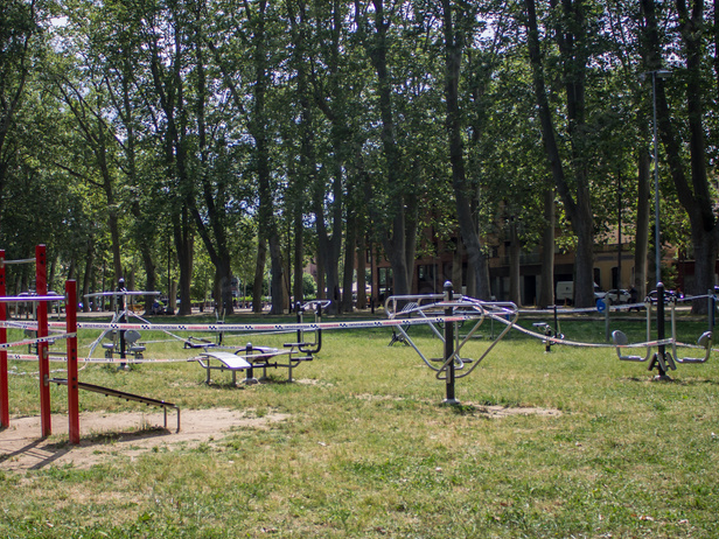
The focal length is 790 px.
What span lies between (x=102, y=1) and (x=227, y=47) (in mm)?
9281

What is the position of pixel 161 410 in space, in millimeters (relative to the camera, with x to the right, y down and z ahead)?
(-2640, 1877, 10403)

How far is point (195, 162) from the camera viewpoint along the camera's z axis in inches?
1637

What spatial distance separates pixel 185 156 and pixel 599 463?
38659 mm

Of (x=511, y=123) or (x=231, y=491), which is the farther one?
(x=511, y=123)

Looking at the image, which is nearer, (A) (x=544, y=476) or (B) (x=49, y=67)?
(A) (x=544, y=476)

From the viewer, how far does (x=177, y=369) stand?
53.0 ft

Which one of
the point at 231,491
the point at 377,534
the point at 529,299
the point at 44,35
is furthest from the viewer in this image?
the point at 529,299

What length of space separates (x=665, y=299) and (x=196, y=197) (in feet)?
108

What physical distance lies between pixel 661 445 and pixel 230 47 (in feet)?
122

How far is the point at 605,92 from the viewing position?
1206 inches

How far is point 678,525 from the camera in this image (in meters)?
5.22

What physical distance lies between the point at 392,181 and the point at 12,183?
2479 cm

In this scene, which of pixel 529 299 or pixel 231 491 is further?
pixel 529 299

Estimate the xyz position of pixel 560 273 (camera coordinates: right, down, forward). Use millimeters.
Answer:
(17047, 389, 68180)

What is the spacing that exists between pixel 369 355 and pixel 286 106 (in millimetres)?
22256

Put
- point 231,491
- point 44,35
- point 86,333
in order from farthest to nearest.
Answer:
point 44,35 → point 86,333 → point 231,491

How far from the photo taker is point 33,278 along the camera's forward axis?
59.3m

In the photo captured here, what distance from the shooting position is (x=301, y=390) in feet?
40.4

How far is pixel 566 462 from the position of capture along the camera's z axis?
7.02m

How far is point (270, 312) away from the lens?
162 ft

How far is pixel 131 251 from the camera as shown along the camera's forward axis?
61746mm

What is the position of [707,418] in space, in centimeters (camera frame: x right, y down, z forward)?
(399, 171, 923)
